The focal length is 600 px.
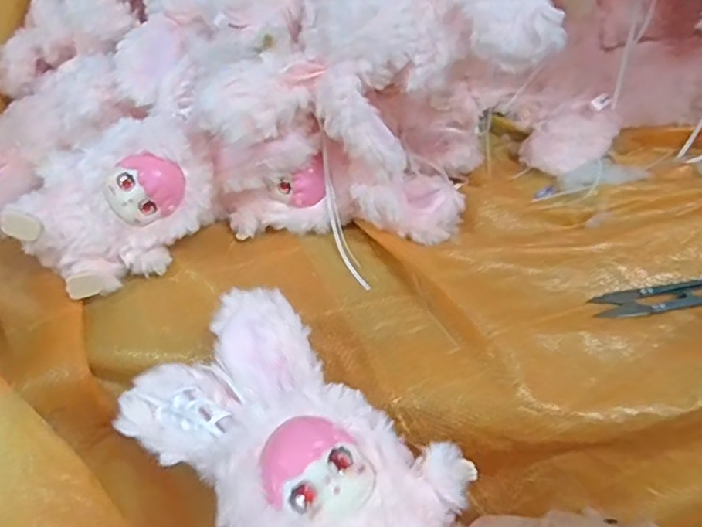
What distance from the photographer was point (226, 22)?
44.0cm

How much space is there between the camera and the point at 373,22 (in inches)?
16.25

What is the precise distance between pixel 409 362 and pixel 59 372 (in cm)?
24.2

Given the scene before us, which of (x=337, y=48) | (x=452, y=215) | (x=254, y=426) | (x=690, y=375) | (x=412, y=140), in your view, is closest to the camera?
(x=254, y=426)

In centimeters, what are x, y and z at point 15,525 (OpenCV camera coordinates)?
(-17.4, 13.5, 30.9)

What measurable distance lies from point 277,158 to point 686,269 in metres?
0.307

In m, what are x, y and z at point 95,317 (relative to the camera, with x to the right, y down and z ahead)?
(-0.191, 0.041, 0.447)

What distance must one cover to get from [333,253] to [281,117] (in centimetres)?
11.5

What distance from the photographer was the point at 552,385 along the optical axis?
1.257 ft

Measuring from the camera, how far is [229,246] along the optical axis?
19.53 inches

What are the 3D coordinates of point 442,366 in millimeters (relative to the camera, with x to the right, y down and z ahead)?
(60, 67, 394)

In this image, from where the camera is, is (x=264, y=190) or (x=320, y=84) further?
(x=264, y=190)

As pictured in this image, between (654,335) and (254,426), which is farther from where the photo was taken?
(654,335)

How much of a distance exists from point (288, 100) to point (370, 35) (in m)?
0.071

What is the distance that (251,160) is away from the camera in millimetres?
454

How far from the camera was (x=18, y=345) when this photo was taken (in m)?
0.427

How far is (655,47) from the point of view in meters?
0.524

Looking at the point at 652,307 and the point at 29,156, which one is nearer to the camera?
the point at 652,307

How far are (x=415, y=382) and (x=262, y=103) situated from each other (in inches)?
8.44

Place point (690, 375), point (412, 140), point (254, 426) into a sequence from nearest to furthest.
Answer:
point (254, 426) → point (690, 375) → point (412, 140)

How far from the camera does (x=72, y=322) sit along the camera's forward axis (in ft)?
1.449

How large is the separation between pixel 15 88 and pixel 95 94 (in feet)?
0.452

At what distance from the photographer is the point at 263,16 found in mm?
452
